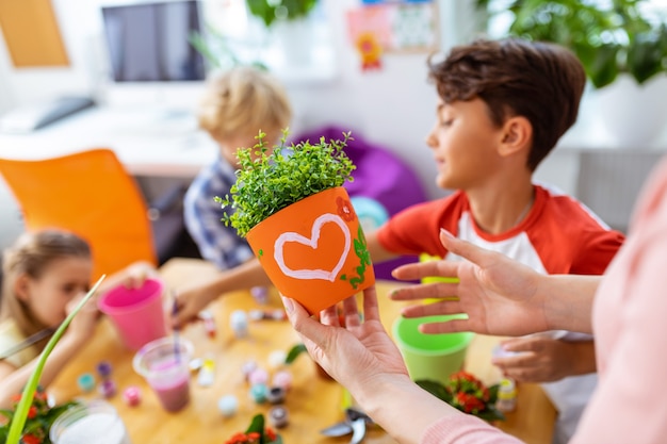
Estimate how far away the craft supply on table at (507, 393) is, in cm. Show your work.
Edge pixels: (510, 379), (504, 412)
Actual size ≈ 5.8 cm
Apparent size = √((510 − 504)² + (412 − 379)²) = 34 px
Focal length ≈ 550 px
Distance from the camera = focal length × actual size / apparent size = 550 × 5.8 / 34 = 93.8 cm
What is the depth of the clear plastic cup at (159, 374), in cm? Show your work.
Edge pixels: (170, 336), (170, 412)
Actual size ≈ 14.1 cm
Apparent size = 412 − 336 = 76 px
Distance from the camera = focal length × actual size / apparent size = 550 × 14.1 / 76 = 102.0 cm
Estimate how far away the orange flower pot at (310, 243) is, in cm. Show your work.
Edge pixels: (269, 278), (362, 228)
Actual size ≈ 13.7 cm
Apparent size = √((362 − 269)² + (278 − 228)²) = 106 px
Distance from the camera = focal length × actual size / apparent size = 550 × 13.7 / 106 = 71.1 cm
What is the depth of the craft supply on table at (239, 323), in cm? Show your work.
Edge pixels: (239, 309), (239, 337)
Actual size ≈ 6.0 cm
Apparent size = 337 − 309 = 28 px
Distance from the camera = focal length × actual size / apparent size = 550 × 6.0 / 28 = 117.9 cm
